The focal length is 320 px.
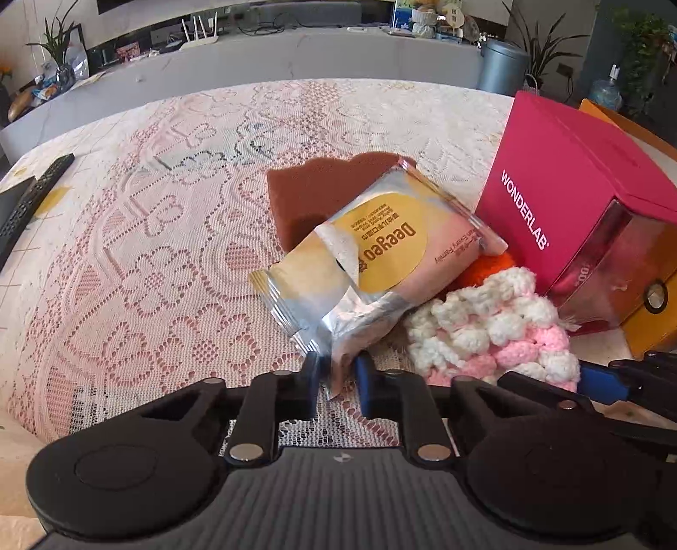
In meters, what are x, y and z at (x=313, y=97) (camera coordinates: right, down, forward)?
(-0.034, -0.237, 0.385)

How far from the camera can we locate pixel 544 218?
14.8 cm

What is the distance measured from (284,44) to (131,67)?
0.81 meters

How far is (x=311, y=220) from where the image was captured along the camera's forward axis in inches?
7.65

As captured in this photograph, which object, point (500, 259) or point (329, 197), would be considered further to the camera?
point (329, 197)

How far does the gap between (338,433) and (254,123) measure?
0.34 meters

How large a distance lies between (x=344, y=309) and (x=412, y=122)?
29.3 cm

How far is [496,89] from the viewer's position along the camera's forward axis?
51.56 inches

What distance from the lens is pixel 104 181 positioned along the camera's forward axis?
0.933 ft

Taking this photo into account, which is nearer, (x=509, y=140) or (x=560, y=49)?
(x=509, y=140)

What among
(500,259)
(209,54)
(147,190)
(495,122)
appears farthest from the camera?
(209,54)

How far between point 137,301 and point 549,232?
25.6cm

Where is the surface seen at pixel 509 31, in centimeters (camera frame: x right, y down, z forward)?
(104.9, -151.9, 135.2)

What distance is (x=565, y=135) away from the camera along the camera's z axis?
12.3 cm

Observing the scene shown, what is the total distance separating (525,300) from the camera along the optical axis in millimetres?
139

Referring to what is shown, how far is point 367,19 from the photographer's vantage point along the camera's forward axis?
135.5 cm

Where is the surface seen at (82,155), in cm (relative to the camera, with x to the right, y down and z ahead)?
(-37.4, -17.7, 33.5)

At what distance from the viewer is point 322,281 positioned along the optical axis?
153 millimetres

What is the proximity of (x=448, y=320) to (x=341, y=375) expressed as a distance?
0.187 ft

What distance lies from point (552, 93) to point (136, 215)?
261.4 cm

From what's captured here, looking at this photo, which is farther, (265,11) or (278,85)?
(265,11)

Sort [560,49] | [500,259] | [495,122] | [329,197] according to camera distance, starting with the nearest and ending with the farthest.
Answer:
[500,259] → [329,197] → [495,122] → [560,49]

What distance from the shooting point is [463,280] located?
16.4 cm
